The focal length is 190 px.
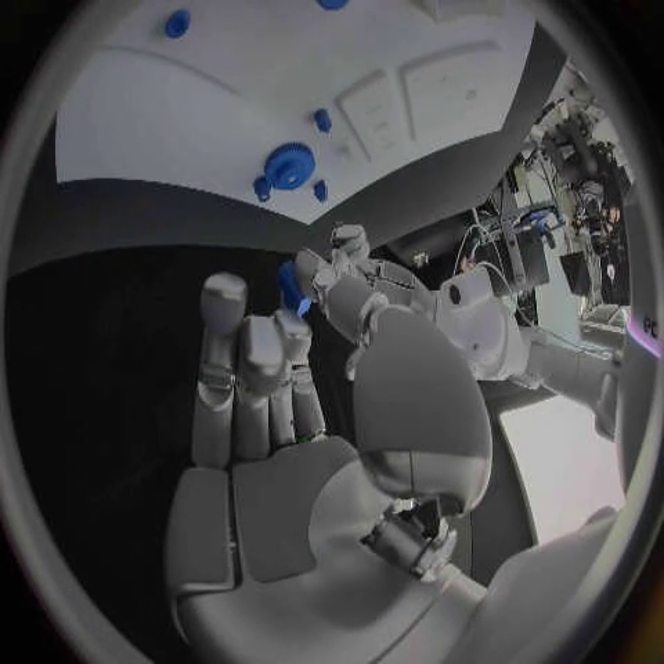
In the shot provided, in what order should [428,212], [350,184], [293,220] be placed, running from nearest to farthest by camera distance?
[350,184], [293,220], [428,212]

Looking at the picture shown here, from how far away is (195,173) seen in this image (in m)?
0.145

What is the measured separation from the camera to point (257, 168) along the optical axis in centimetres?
18.1

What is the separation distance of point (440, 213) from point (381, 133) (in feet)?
1.612

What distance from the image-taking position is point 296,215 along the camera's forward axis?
0.321 meters

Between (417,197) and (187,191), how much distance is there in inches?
18.22

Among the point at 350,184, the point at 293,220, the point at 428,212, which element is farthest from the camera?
the point at 428,212

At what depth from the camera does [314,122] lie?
0.145 m

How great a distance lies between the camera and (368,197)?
345mm

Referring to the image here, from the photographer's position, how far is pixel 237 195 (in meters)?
0.210

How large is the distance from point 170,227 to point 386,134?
311 millimetres

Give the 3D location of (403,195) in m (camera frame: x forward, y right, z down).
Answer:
(0.367, 0.176, -0.250)

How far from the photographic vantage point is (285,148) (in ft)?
0.533

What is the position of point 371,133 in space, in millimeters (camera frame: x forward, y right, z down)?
(170, 53, -187)

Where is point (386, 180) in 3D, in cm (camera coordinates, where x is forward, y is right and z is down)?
(29.6, 11.2, -22.5)

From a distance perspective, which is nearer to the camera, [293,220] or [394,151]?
[394,151]

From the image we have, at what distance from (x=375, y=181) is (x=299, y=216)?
0.151 meters

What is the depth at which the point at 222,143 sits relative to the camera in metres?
0.129

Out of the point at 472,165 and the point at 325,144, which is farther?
the point at 472,165

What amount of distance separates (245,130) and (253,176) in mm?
64

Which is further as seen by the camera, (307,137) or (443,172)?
(443,172)

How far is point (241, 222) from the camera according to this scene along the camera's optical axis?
283 mm

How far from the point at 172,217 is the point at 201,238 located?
0.084 meters
